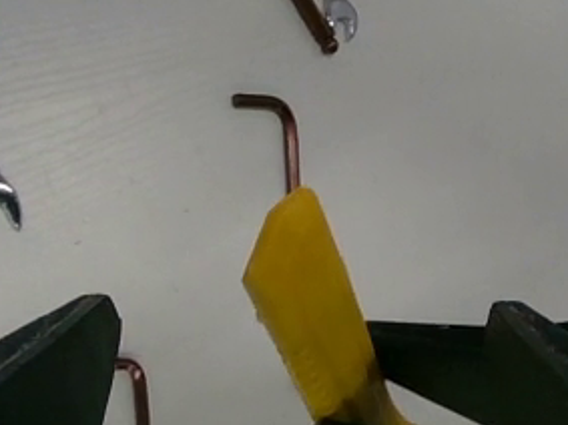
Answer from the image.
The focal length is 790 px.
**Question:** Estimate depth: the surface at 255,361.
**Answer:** about 14.6 inches

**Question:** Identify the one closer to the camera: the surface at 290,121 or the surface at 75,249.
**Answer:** the surface at 75,249

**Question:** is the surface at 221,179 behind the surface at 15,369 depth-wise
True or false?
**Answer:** true

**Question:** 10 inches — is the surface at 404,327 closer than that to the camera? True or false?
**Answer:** true

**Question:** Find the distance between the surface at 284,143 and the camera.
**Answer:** about 15.1 inches

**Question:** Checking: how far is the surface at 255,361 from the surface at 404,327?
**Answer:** about 7.7 inches

